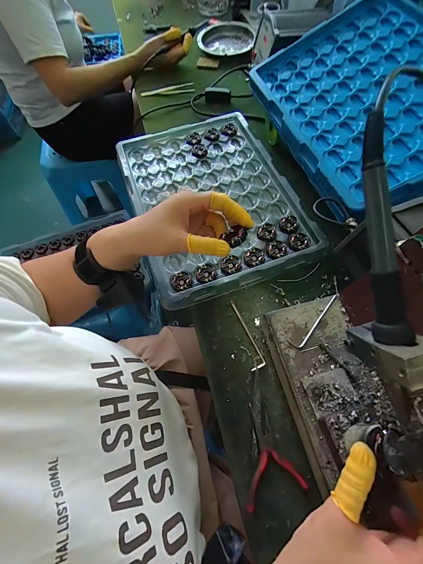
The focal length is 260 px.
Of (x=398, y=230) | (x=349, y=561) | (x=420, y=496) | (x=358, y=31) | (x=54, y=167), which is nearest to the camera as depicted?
(x=349, y=561)

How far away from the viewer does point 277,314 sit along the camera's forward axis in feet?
1.090

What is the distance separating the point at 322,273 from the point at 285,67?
1.326 ft

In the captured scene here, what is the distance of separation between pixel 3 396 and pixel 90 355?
7.3 centimetres

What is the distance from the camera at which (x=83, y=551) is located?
0.164 m

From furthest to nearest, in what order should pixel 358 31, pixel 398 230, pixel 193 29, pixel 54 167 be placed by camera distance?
pixel 54 167 > pixel 193 29 > pixel 358 31 > pixel 398 230

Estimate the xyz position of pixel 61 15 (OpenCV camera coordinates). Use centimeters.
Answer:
(-37.5, -66.7, 66.3)

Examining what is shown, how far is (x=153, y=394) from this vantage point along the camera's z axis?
270mm

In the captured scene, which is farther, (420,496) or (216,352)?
(216,352)

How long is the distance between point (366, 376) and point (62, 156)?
3.906ft

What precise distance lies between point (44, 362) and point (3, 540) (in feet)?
0.332

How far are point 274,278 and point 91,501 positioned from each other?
12.99 inches

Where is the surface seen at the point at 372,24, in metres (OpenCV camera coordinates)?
(0.279, -0.447, 0.460)

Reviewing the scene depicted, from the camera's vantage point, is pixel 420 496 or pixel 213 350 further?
pixel 213 350

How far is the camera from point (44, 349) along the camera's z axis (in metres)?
0.214

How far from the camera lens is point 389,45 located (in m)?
0.436

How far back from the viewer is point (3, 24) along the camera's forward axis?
23.87 inches

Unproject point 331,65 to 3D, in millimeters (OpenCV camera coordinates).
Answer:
(211, -380, 465)

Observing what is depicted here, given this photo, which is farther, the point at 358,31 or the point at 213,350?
the point at 358,31

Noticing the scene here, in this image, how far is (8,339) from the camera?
0.652ft

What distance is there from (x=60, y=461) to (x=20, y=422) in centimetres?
3.9

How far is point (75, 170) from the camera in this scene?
39.14 inches

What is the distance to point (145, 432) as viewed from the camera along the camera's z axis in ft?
0.802
